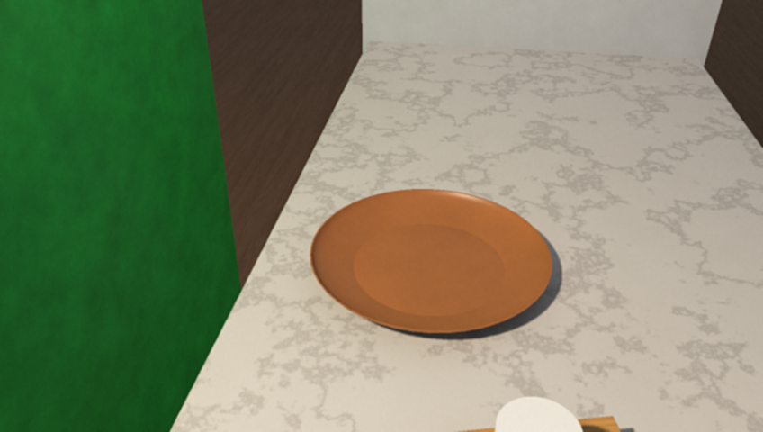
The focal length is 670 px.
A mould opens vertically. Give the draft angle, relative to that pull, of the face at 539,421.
90 deg.
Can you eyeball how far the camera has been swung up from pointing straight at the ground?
57 deg.
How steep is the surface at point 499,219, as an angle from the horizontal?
27 deg.
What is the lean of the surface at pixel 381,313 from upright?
69 deg.
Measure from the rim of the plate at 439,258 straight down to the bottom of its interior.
17 mm.
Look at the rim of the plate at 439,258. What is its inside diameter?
204 mm.
